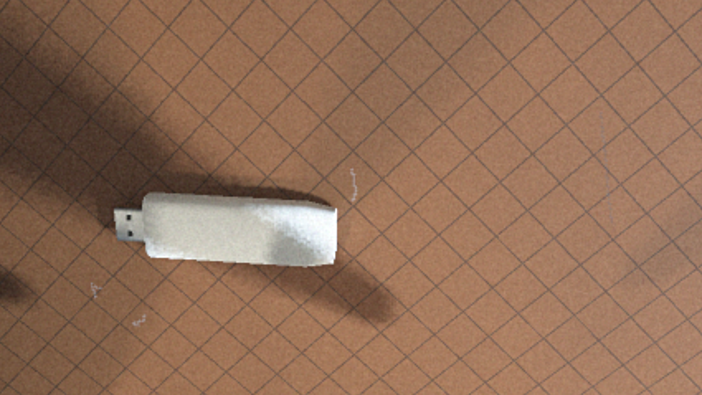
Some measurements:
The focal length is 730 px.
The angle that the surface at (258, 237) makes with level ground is 0°.
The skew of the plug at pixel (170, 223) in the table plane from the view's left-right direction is 2°.
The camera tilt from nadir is 20°.
